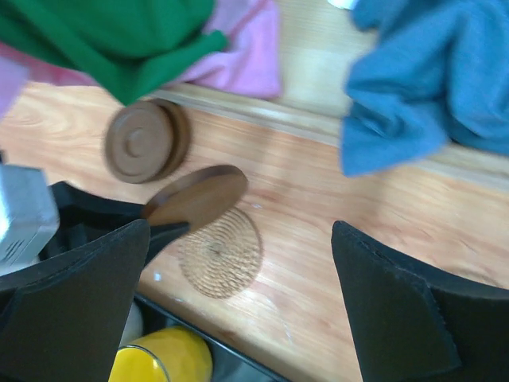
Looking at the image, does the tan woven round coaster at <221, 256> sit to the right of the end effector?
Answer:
nope
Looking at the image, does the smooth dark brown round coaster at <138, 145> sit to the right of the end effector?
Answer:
nope
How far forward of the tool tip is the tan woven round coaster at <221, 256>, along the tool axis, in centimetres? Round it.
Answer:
9 centimetres
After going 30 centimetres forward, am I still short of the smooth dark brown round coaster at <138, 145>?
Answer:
nope
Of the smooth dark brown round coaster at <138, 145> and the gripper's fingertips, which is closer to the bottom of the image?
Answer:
the gripper's fingertips
